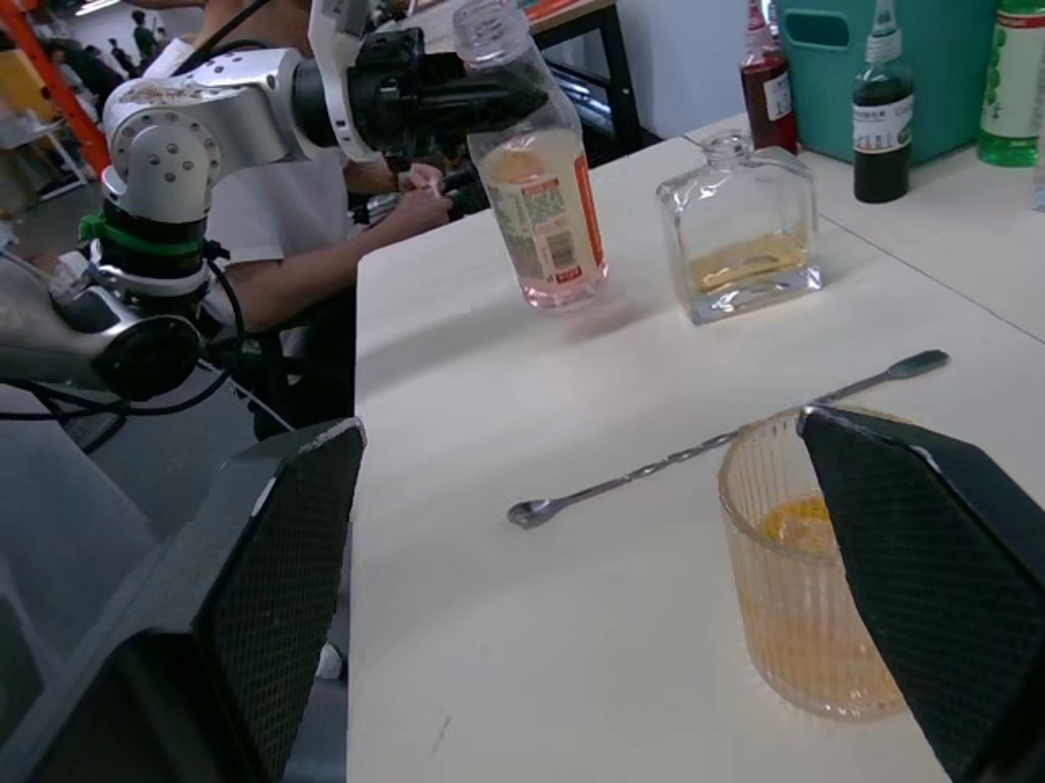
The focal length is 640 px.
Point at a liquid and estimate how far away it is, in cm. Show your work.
Location: (534, 175)
Edges: (505, 236), (593, 206)
Span in pixels = sqrt((593 - 505)^2 + (236 - 206)^2) = 93 px
True span ≈ 6.5 cm
Depth = focal length * true span / span in pixels = 640 * 6.5 / 93 = 44.7 cm
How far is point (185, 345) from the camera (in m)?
0.419
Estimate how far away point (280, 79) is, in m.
0.380
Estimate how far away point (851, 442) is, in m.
0.089
